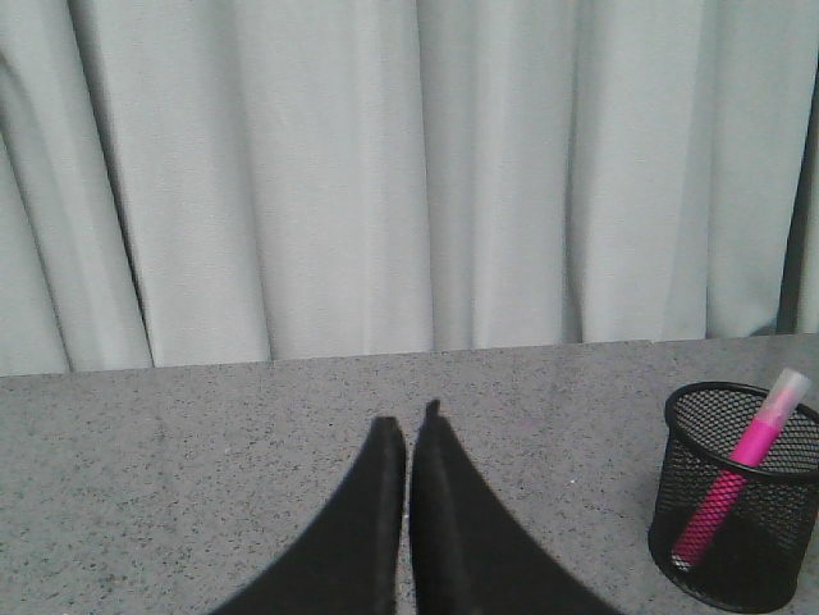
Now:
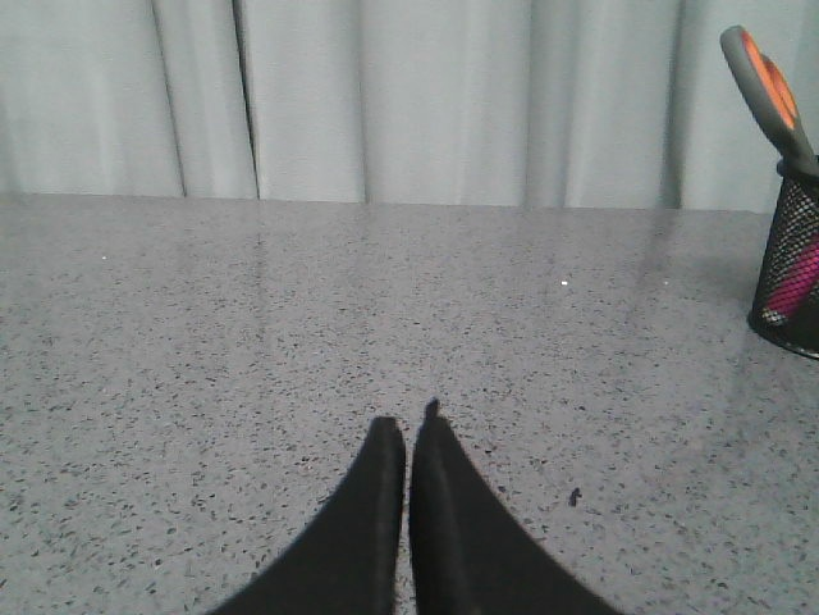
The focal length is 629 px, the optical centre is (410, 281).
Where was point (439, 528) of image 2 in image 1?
on the gripper
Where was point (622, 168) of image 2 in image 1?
[525, 311]
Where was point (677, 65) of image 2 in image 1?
[570, 213]
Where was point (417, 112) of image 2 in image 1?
[318, 268]
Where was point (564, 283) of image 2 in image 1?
hidden
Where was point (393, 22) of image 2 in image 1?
[287, 184]
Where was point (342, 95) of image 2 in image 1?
[237, 261]
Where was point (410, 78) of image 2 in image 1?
[308, 237]
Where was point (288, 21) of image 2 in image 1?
[173, 195]
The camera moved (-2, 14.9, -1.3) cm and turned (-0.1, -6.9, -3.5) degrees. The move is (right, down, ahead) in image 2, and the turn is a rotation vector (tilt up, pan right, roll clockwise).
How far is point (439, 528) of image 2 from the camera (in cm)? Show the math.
Same point in image 1: it moves with the camera, so can't triangulate
Depth ≈ 7.7 cm
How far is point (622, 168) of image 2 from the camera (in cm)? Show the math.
Same point in image 1: (525, 311)
Lens distortion: small
Without the rotation = (525, 311) rotated by (0.1, 6.9, 3.5) degrees = (603, 320)
Disparity in y = 320 - 168 = 152 px
Pixels from centre = 320 - 281 = 39 px
Depth = (focal length * move down - pixels from centre * move ahead) / disparity = (629 * 14.9 - 39 * (-1.3)) / 152 = (9372.1 - (-50.7)) / 152 = 9422.8 / 152 = 62.0 cm
